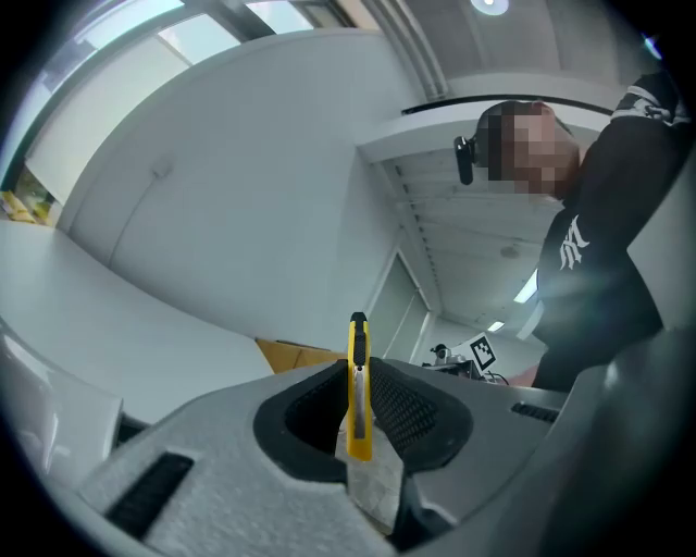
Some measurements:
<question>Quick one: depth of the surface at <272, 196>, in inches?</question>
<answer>33.5 inches</answer>
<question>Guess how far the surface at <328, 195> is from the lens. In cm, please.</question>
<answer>115.6 centimeters</answer>
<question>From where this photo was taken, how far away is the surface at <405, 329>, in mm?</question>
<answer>3681 millimeters</answer>
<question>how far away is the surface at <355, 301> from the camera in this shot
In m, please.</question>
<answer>1.721 meters</answer>
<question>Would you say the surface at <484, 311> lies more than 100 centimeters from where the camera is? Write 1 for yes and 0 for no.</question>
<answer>1</answer>
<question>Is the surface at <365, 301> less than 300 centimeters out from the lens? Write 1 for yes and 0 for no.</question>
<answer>1</answer>
